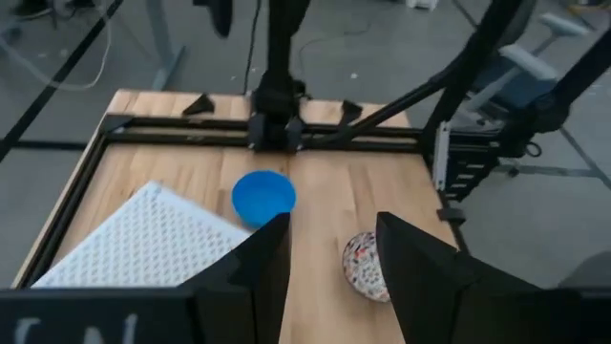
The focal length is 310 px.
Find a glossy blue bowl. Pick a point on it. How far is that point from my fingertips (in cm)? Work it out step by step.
Where the fingertips would meet: at (336, 229), depth ≈ 11.0 cm
Glossy blue bowl: at (263, 196), depth ≈ 62.0 cm
Ahead = object depth - fingertip depth = 62.0 - 11.0 = 51.0 cm
Right of the fingertips ≈ -9.8 cm
Down from the fingertips ≈ 2.3 cm
Total distance = √(ahead² + right² + down²) = √(51.0² + (-9.8)² + 2.3²) = 52.0 cm
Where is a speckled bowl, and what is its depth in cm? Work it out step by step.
Location: (359, 257)
Edges: (355, 236), (370, 299)
Apparent size = √((370 - 355)² + (299 - 236)²) = 65 px
Real size ≈ 10.2 cm
Depth = focal length × real size / apparent size = 310 × 10.2 / 65 = 48.6 cm
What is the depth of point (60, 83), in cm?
199.3
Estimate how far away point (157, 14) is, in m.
1.997
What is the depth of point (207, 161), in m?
0.666
